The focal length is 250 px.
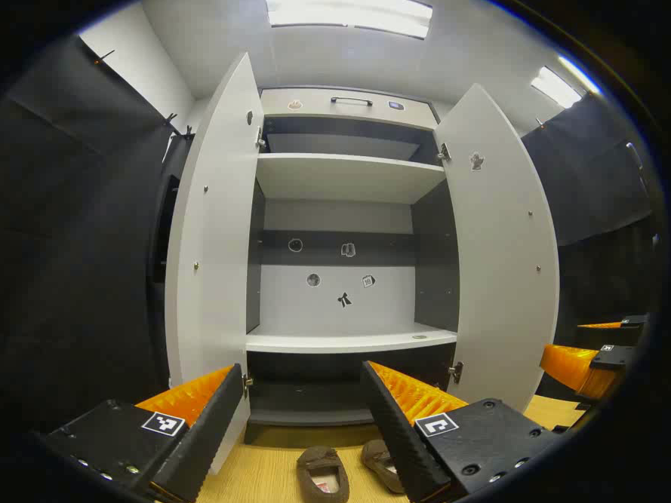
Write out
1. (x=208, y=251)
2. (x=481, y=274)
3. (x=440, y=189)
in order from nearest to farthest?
(x=208, y=251) < (x=481, y=274) < (x=440, y=189)

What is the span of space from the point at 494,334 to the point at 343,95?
0.723 metres

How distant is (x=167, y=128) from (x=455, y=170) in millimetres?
1235

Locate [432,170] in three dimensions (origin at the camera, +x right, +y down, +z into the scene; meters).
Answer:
(0.235, -0.219, 0.512)

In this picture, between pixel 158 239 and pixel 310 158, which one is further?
pixel 158 239

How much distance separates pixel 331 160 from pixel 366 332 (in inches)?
21.90

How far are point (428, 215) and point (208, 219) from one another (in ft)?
1.865

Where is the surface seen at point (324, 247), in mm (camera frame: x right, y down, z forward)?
(-31, -13, 714)

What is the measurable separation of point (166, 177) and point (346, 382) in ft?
3.664

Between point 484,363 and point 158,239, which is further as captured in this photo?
point 158,239

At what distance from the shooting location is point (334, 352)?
0.420m

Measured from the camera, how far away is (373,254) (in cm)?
72.8

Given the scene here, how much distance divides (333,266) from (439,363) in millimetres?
427

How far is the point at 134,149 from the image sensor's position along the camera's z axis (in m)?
0.631

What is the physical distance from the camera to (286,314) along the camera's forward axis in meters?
0.681

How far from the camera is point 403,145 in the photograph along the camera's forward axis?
0.632 metres

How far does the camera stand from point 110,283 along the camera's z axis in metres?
0.526

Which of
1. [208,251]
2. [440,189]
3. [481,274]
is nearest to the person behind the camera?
[208,251]

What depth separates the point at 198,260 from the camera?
0.768 feet

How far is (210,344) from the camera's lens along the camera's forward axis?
0.249 metres

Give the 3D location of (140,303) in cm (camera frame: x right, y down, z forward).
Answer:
(-70.4, 21.2, 65.0)

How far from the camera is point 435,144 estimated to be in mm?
549
